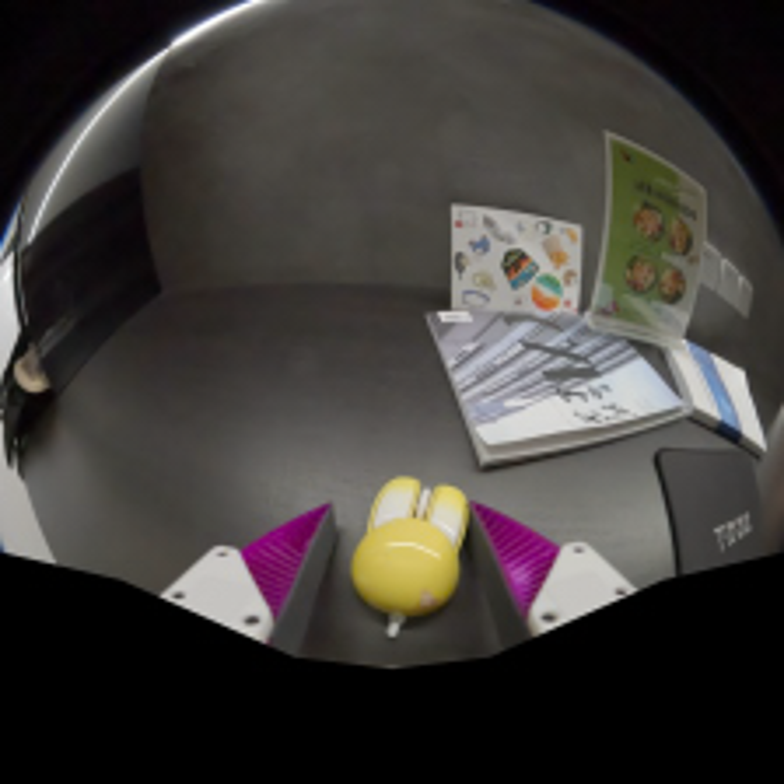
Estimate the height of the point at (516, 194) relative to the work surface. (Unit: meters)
0.176
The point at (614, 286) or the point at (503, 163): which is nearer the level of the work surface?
point at (614, 286)
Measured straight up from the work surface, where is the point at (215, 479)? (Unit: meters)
0.000
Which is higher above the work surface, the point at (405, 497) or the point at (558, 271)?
point at (558, 271)
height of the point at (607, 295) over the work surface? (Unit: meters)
0.069
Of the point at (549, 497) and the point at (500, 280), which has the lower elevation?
point at (549, 497)
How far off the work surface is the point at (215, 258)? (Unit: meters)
0.064
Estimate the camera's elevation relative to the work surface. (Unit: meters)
0.200
